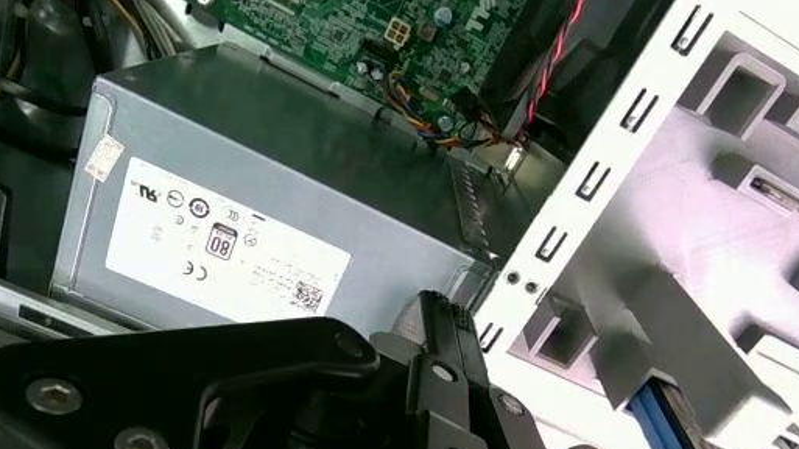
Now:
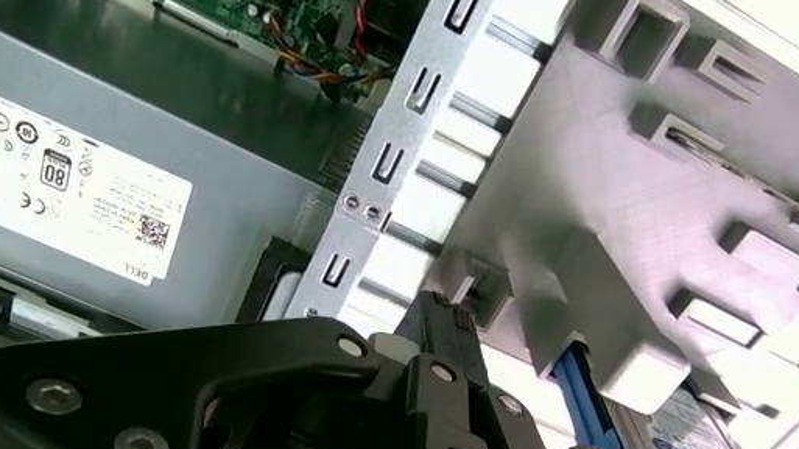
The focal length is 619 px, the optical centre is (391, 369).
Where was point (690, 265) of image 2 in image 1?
[762, 303]
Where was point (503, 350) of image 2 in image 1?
[580, 383]
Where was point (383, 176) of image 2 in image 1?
[545, 256]
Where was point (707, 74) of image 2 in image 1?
[795, 128]
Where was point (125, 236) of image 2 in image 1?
[280, 300]
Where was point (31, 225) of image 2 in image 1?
[191, 290]
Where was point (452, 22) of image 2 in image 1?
[628, 122]
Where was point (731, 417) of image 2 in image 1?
[798, 447]
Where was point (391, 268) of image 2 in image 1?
hidden
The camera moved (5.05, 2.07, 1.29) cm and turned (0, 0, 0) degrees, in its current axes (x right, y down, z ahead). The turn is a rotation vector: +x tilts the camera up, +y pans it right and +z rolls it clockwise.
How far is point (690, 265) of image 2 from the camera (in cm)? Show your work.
Same point in image 1: (762, 303)
Lens distortion: small
With the camera's turn undone = (762, 303) rotated by (0, 0, 0) degrees = (762, 303)
Shift in x = 762 - 690 = 72 px
Pixels from centre = 762 - 391 = 371 px
Depth = (focal length × move right - pixels from centre × move ahead) / shift = (619 × 5.05 - 371 × 1.29) / 72 = (3125.95 - 478.59) / 72 = 2647.36 / 72 = 36.8 cm
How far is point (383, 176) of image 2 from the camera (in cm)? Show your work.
Same point in image 1: (545, 256)
Lens distortion: small
With the camera's turn undone = (545, 256) rotated by (0, 0, 0) degrees = (545, 256)
Shift in x = 545 - 383 = 162 px
Pixels from centre = 545 - 391 = 154 px
Depth = (focal length × move right - pixels from centre × move ahead) / shift = (619 × 5.05 - 154 × 1.29) / 162 = (3125.95 - 198.66) / 162 = 2927.29 / 162 = 18.1 cm
